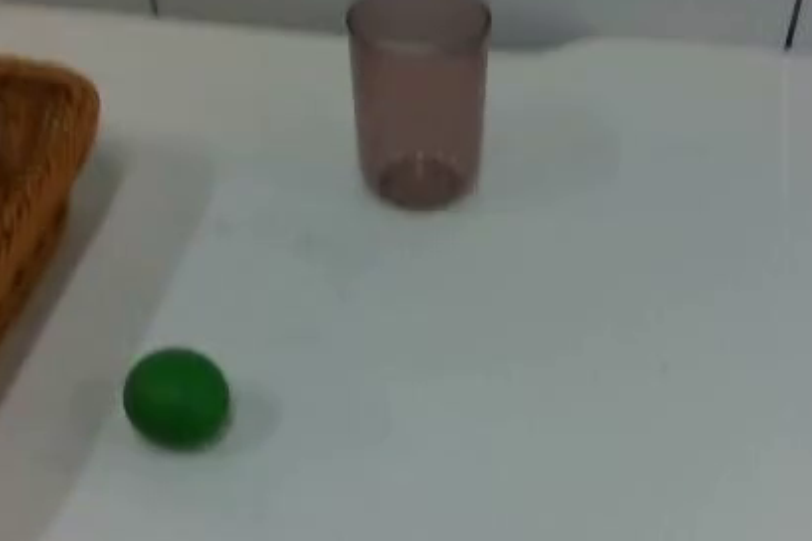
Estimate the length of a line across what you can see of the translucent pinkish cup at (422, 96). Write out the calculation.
Actual size ≈ 6.3 cm
Opposite edges: (355, 96), (484, 96)
Size in pixels = 484 − 355 = 129 px
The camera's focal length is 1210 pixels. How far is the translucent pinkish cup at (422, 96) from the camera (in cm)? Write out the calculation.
Distance from the camera = focal length × actual size / size in pixels = 1210 × 6.3 / 129 = 59.1 cm
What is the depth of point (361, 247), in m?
0.622
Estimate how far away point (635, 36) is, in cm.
76.1
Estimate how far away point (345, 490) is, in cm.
51.0
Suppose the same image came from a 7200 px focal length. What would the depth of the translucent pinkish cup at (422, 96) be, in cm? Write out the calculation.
Distance from the camera = focal length × actual size / size in pixels = 7200 × 6.3 / 129 = 351.6 cm
